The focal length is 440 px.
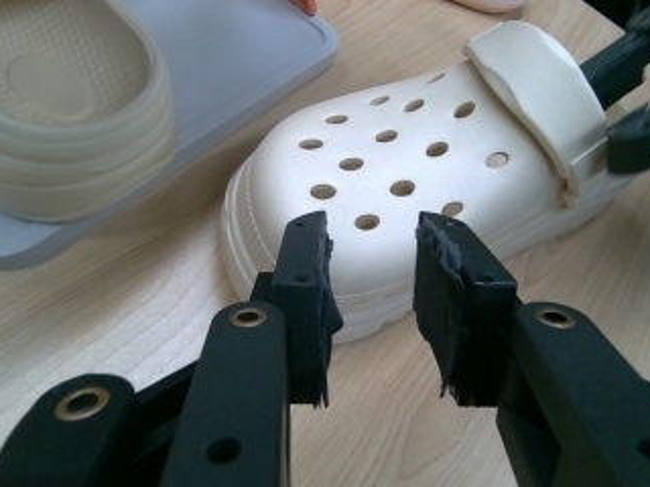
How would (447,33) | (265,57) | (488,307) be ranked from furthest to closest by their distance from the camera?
1. (447,33)
2. (265,57)
3. (488,307)

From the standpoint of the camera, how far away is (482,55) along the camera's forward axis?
17.7 centimetres

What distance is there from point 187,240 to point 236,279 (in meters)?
0.041

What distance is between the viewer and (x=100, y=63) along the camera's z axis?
0.182 meters

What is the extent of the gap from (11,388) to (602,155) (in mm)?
236

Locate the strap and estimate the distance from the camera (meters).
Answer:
(537, 86), 0.163 meters

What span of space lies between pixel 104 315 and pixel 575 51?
43.1 centimetres

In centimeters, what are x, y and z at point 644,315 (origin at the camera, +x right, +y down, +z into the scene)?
(19.1, 4.3, 25.9)

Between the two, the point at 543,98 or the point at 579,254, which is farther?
the point at 579,254

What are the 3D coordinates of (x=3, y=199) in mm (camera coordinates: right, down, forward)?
(-122, -17, 165)

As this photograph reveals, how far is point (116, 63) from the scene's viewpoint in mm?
181

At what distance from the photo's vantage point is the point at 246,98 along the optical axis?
24.4 centimetres

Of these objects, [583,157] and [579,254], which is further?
[579,254]

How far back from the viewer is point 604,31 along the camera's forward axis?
42.7 cm

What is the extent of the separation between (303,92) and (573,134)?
0.533 feet

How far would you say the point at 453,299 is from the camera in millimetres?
79

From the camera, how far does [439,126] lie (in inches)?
7.24

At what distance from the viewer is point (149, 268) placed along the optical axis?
192 mm
